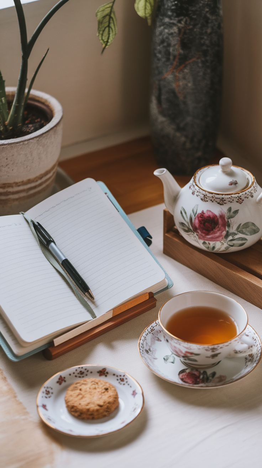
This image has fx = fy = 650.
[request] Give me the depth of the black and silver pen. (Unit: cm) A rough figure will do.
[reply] 84 cm
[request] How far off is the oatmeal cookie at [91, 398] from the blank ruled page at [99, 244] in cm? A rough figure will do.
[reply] 24 cm
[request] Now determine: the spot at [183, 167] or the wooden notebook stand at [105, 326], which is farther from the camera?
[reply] the spot at [183, 167]
